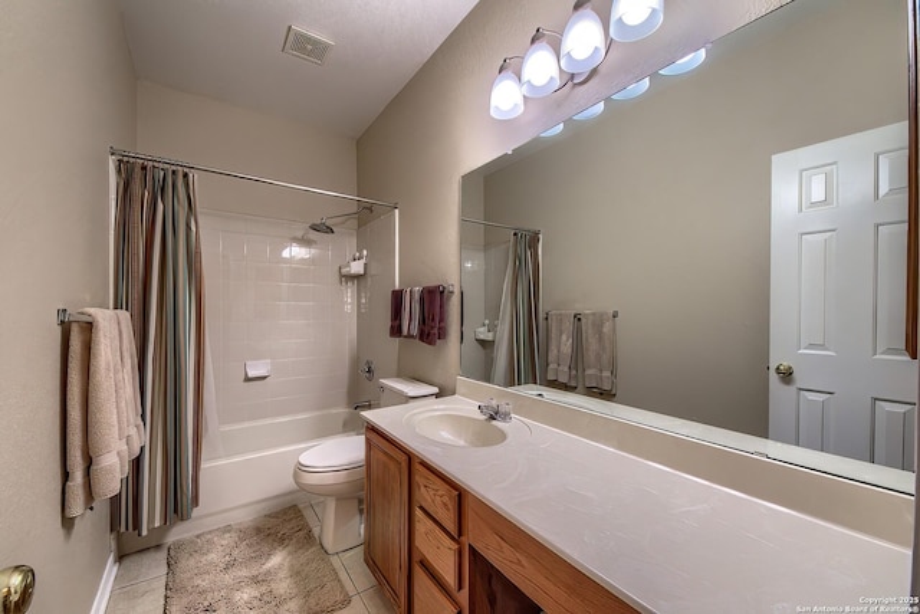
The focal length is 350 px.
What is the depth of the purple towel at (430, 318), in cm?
193.0
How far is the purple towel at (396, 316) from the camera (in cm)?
224.4
